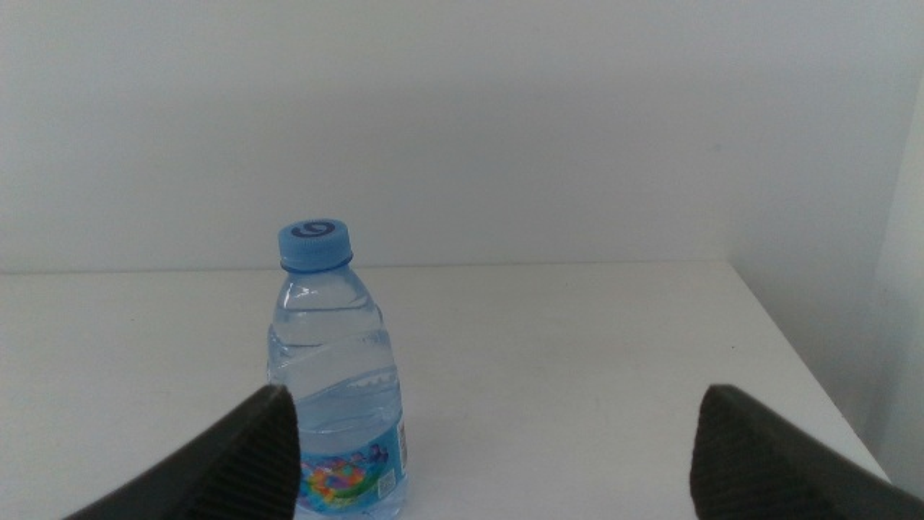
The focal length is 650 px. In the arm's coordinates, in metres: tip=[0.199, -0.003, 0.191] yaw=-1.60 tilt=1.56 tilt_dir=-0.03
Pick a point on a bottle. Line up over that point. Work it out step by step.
Bottle: pixel (332, 379)
Spot straight below the gripper: below the picture
Gap right in the picture ≈ -0.072 m
Gap up in the picture ≈ 0.169 m
Picture right, in the arm's axes = (cos(yaw), sin(yaw)) = (cos(-1.60), sin(-1.60)) = (-0.029, -1.000)
Picture up, in the arm's axes = (-sin(yaw), cos(yaw)) = (1.000, -0.029)
Move = gap right × picture right + gap up × picture up = -0.072 × (-0.029, -1.000) + 0.169 × (1.000, -0.029) = (0.171, 0.067) m
Goal = tip + move = (0.199, -0.003) + (0.171, 0.067) = (0.370, 0.064) m
Distance to move = √(0.171² + 0.067²) = 0.184 m
Lined up to begin with (within 0.02 m)? 0.184 ≥ 0.02, so no
